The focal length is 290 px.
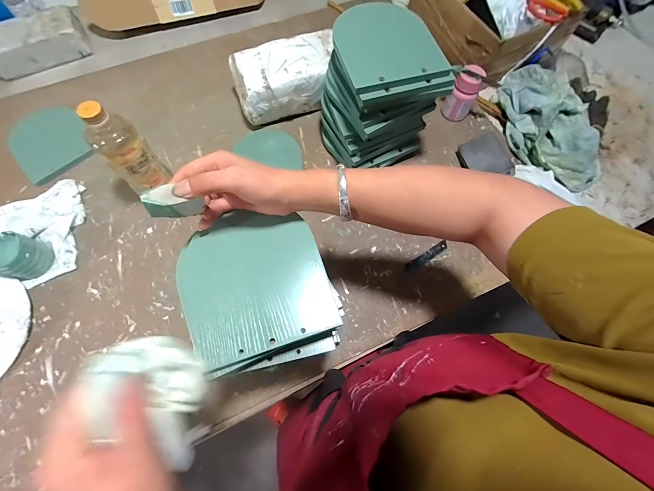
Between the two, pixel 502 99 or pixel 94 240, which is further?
pixel 502 99

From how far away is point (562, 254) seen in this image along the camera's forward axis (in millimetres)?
225

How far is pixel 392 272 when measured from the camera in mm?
528

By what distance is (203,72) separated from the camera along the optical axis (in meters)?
0.698

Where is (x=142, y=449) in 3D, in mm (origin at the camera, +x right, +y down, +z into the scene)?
(-115, 127, 181)

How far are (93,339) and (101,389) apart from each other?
41.8 cm

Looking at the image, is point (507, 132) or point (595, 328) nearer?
point (595, 328)

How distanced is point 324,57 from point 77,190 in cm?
55.6

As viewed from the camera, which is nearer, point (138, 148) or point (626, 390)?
point (626, 390)

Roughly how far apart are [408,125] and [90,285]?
2.135 feet

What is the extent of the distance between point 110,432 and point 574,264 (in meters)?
0.328

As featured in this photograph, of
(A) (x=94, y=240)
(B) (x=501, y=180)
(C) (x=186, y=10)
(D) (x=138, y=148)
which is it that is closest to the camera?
(B) (x=501, y=180)

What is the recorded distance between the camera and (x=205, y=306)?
0.301m

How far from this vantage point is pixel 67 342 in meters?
0.485

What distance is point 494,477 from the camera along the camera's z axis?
182mm

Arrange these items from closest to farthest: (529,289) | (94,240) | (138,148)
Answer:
(529,289)
(138,148)
(94,240)

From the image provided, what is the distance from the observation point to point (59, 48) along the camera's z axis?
0.698 m

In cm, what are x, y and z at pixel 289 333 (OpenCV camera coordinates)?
(-3.9, 9.0, 29.6)

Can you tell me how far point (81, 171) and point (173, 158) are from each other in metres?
0.182

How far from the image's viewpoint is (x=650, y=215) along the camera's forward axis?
56.2cm

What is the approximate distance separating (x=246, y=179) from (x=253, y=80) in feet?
1.275

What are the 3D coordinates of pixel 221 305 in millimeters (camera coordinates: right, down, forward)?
(-110, 63, 304)

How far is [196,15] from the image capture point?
761mm
